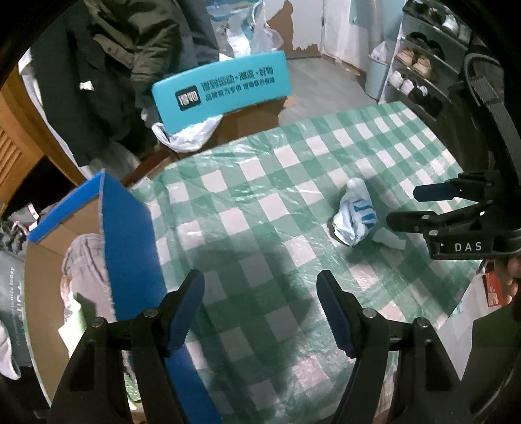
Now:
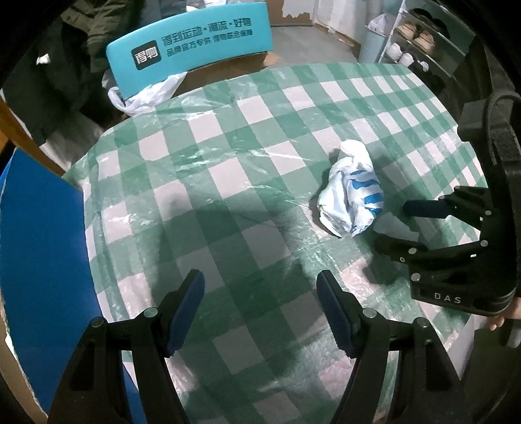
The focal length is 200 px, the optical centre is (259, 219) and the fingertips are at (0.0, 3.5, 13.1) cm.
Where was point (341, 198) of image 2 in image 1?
[348, 218]
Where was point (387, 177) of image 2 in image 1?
[383, 202]
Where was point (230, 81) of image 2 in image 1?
[266, 133]
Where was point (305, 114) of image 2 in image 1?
[322, 159]
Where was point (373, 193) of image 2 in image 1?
[367, 214]
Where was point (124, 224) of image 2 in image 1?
[198, 237]
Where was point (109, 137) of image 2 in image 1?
[173, 170]
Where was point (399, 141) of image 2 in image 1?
[393, 172]
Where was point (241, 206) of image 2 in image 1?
[282, 226]
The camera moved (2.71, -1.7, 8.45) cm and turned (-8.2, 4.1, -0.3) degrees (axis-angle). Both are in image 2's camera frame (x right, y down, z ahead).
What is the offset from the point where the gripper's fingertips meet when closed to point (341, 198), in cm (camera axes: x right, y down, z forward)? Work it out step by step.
In image 1: (348, 218)
Lens distortion: small
With the camera's turn undone = (348, 218) rotated by (8.2, -4.1, 0.3) degrees = (332, 190)
Disparity in x = 332 - 341 = -9 px, too small to triangulate
Depth by eye ≈ 14.2 cm
Right of the camera ≈ 6.2 cm
Down from the camera ≈ -1.6 cm
From the fingertips = (right, down, depth) - fingertips = (6.2, -1.6, 14.2) - (0.0, 3.5, 13.1) = (6.2, -5.1, 1.1) cm
Between the fingers? no
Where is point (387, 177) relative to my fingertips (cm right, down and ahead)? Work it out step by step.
In image 1: (383, 202)
Lens distortion: too large to triangulate
Depth by eye ≈ 19.2 cm
Right of the camera ≈ 14.7 cm
Down from the camera ≈ -4.9 cm
From the fingertips = (right, down, depth) - fingertips = (14.7, -4.9, 19.2) - (0.0, 3.5, 13.1) = (14.7, -8.4, 6.1) cm
Between the fingers? no
